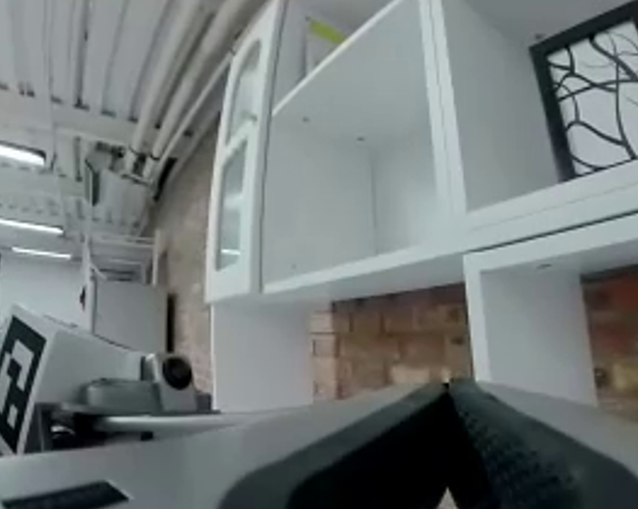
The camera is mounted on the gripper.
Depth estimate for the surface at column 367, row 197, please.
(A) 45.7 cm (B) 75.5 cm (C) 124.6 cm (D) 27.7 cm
B
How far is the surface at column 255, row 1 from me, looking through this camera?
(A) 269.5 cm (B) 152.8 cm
B
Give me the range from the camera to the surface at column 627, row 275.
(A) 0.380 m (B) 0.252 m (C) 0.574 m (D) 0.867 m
A
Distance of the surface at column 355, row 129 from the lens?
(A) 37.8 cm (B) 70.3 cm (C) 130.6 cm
B
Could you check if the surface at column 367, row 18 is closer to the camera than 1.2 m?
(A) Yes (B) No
A
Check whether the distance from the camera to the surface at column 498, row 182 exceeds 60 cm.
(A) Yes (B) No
B
